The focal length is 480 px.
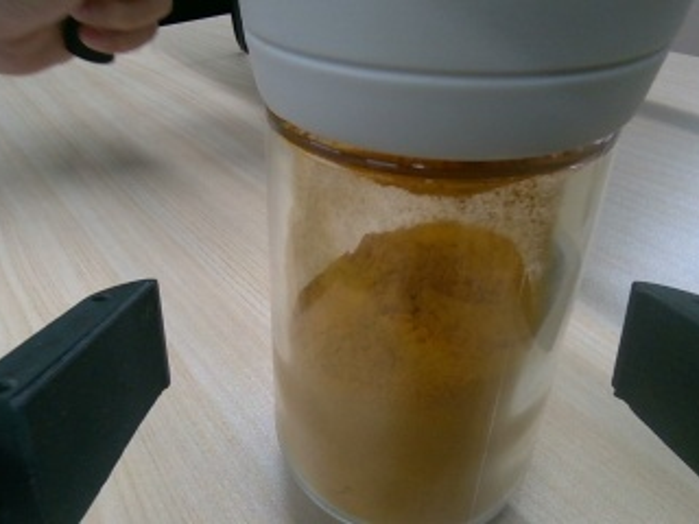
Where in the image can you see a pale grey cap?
(464,55)

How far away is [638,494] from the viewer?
135 mm

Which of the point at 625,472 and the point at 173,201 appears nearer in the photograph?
the point at 625,472

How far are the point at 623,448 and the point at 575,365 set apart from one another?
32mm

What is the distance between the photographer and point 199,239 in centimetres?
23.2

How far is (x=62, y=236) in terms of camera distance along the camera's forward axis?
0.770ft

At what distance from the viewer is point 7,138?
327 millimetres

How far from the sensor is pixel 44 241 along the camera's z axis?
0.233 m

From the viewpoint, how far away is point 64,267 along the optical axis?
0.712 ft

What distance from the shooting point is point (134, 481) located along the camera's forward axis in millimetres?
142

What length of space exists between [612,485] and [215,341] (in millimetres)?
140

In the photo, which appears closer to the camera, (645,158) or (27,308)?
(27,308)

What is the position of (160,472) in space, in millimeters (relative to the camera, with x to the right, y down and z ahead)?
(-58, 64, 144)

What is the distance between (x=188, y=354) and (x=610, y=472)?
0.145 metres

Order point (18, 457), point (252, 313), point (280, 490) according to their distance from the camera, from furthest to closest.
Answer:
point (252, 313), point (280, 490), point (18, 457)

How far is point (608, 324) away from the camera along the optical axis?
18.7 cm

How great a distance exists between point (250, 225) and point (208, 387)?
0.316 ft

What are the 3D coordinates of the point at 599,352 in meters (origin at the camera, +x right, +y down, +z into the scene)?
(0.092, 0.033, 0.174)
